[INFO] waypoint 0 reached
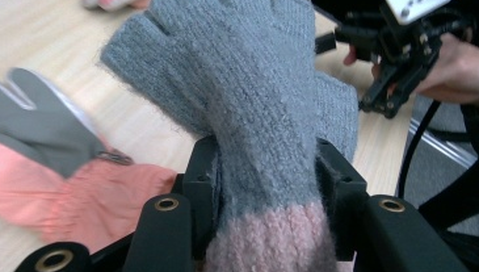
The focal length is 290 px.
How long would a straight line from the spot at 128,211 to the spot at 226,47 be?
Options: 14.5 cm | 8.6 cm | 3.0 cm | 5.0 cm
14.5 cm
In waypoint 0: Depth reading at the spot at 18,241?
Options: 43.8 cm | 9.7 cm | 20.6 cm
20.6 cm
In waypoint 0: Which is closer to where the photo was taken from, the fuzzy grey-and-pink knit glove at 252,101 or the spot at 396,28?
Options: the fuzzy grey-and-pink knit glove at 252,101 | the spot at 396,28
the fuzzy grey-and-pink knit glove at 252,101
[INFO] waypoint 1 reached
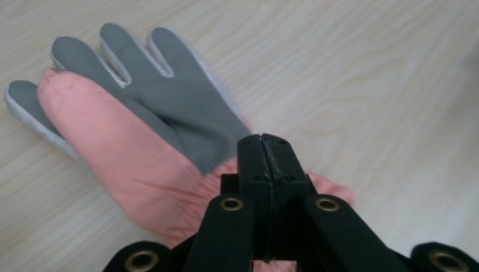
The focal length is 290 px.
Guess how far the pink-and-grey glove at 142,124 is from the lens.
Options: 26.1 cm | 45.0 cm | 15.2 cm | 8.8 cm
15.2 cm
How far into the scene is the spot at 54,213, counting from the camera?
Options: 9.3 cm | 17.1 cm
17.1 cm
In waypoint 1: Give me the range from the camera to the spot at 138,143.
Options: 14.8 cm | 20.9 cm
14.8 cm
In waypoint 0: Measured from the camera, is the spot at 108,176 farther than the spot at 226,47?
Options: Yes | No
Yes
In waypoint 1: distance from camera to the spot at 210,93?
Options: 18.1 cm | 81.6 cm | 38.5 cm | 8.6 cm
18.1 cm
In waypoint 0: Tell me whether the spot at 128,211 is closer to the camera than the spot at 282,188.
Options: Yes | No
No
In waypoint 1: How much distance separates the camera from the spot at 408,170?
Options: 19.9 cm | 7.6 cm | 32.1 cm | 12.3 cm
19.9 cm
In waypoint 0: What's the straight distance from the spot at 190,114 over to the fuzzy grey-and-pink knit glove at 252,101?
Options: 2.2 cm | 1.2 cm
2.2 cm
